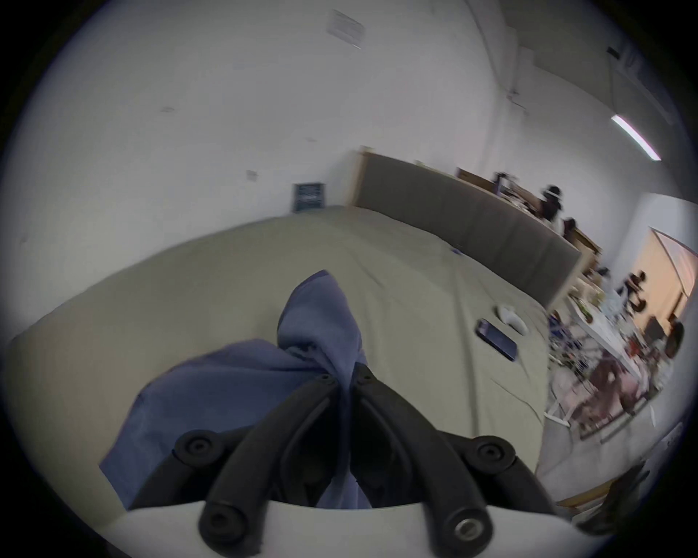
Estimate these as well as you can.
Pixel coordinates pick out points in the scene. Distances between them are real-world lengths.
**Question:** If I drew a straight line from the point at (x=510, y=228) to the point at (x=414, y=354), how long would it be? Roughly is fine.
**Answer:** around 26 inches

**Question:** If I drew a straight line from the point at (x=350, y=180) to the point at (x=488, y=394), how long would it be? Roughly is fine.
**Answer:** around 45 inches

**Question:** If I drew a straight line from the point at (x=249, y=186) to the point at (x=362, y=223), how long would it be? Roughly is fine.
**Answer:** around 20 inches

**Question:** Range to the point at (x=510, y=228)? Roughly is fine.
**Answer:** around 25 inches

**Question:** Where along the depth axis is the point at (x=362, y=223), counting from the camera? Roughly is fine.
**Answer:** around 34 inches

**Question:** Assess if the point at (x=357, y=309) is at a larger distance from the camera than the point at (x=249, y=186). Yes or no?
**Answer:** no

**Question:** When you look at this photo, can you tell me which of the two, the point at (x=350, y=180) or the point at (x=414, y=354), is positioned farther away from the camera that took it?
**Answer:** the point at (x=350, y=180)

**Question:** How far into the scene is the point at (x=488, y=394), counting from the camera? Roughly is fine.
**Answer:** around 13 inches

